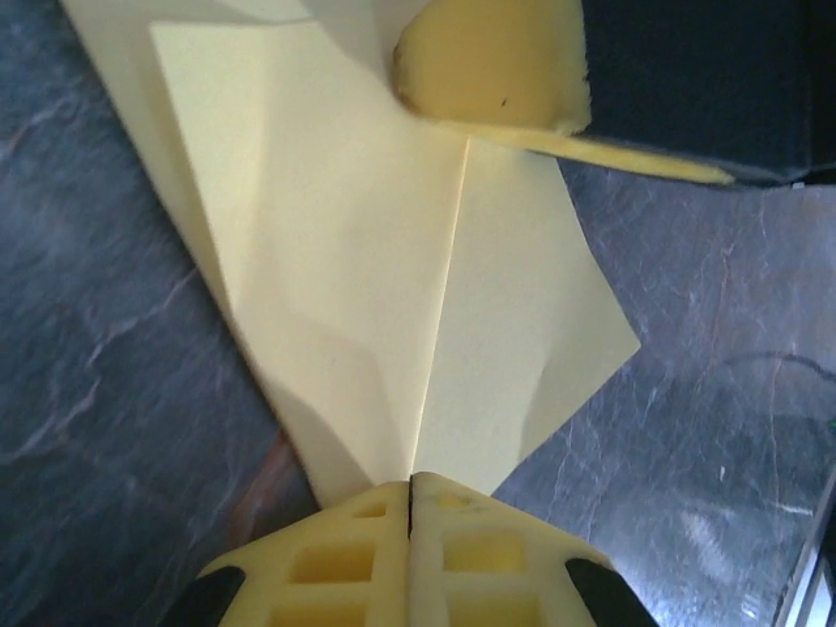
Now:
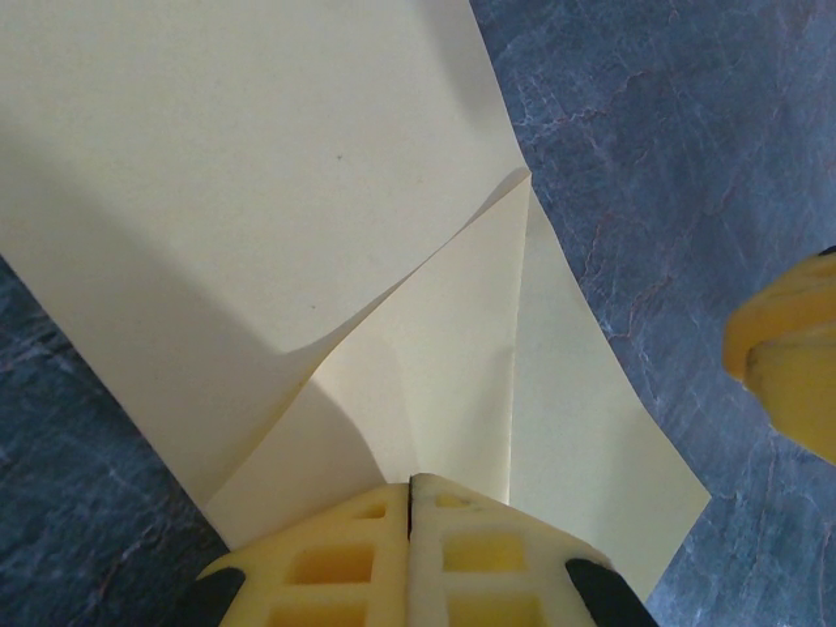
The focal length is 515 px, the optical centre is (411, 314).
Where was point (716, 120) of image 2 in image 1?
out of view
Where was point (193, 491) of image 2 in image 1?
[112, 83]
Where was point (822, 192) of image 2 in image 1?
hidden
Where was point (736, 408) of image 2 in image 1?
[688, 214]
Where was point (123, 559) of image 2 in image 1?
[33, 123]
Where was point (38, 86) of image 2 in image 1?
out of view
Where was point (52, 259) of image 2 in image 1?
out of view
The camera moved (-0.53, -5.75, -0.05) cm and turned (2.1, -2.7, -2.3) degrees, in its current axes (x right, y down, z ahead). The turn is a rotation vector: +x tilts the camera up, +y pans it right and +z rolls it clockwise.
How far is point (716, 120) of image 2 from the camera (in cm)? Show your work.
Same point in image 1: out of view, so can't triangulate
Depth by eye ≈ 18.5 cm
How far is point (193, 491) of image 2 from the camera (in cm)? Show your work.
Same point in image 1: (112, 83)
Lens distortion: small
Without the rotation = (112, 83) rotated by (-2.1, 2.7, 2.3) degrees = (157, 100)
Shift in y = 100 − 491 = -391 px
Pixels from centre = 100 − 314 = -214 px
Depth = (focal length × move down − pixels from centre × move ahead) ÷ shift = (515 × (-5.75) − (-214) × (-0.05)) ÷ (-391) = (-2961.25 − 10.7) ÷ (-391) = -2971.95 ÷ (-391) = 7.6 cm
